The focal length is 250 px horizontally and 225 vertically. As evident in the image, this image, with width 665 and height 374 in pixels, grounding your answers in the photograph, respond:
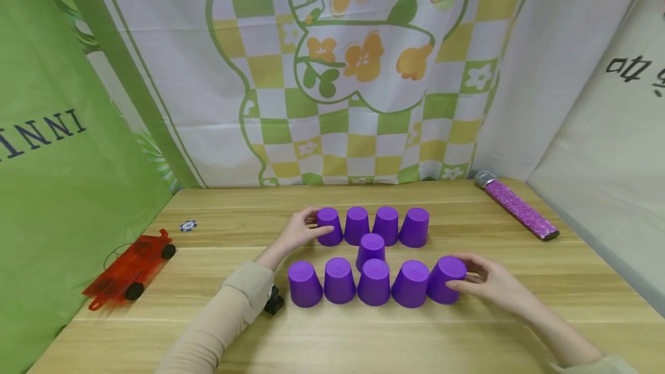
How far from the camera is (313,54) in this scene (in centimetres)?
48.1

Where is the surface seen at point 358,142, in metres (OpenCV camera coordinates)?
(0.074, -0.121, 0.620)

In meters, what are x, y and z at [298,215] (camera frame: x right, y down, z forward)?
(-0.061, 0.065, 0.514)

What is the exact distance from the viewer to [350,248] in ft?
1.83

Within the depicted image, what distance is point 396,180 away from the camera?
71.2 centimetres

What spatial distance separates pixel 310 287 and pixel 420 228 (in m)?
0.26

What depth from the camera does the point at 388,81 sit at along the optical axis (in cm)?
51.4

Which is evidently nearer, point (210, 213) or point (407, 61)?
point (407, 61)

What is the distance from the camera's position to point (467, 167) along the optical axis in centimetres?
69.6

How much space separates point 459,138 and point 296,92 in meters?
0.42

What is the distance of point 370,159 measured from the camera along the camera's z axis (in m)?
0.65

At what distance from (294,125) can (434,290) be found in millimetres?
474

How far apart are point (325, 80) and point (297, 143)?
0.603ft

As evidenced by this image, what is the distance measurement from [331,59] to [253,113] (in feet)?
0.75

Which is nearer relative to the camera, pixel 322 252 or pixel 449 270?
pixel 449 270

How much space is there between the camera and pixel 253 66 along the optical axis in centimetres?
54.5

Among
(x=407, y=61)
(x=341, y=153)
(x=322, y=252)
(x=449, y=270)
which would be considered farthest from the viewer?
(x=341, y=153)

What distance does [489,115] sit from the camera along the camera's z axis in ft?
2.00

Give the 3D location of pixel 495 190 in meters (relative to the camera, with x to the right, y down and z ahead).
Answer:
(0.422, 0.010, 0.632)

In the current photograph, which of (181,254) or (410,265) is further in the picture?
(181,254)

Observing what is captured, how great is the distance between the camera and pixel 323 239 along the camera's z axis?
56.2cm

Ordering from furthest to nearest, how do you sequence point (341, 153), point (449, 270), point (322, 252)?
point (341, 153) > point (322, 252) > point (449, 270)

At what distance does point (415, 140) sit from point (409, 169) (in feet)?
0.32
